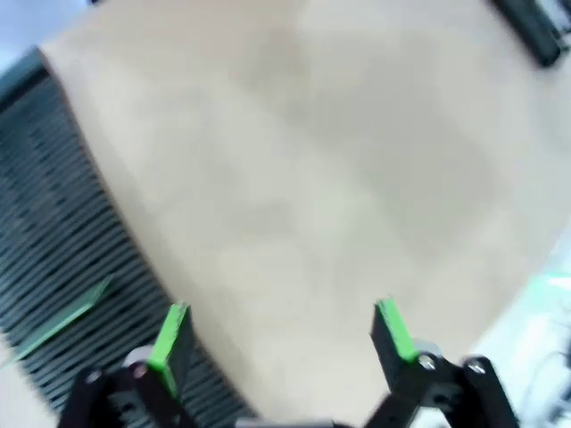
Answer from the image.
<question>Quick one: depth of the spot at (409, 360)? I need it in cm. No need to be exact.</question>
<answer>Close to 9 cm.</answer>
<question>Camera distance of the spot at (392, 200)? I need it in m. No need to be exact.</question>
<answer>About 0.31 m.</answer>
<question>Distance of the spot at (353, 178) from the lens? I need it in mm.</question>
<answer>303 mm or so.</answer>
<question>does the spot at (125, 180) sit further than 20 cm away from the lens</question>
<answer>Yes</answer>
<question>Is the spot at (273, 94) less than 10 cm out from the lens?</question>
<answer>No</answer>
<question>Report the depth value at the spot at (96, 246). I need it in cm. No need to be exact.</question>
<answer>24 cm.</answer>
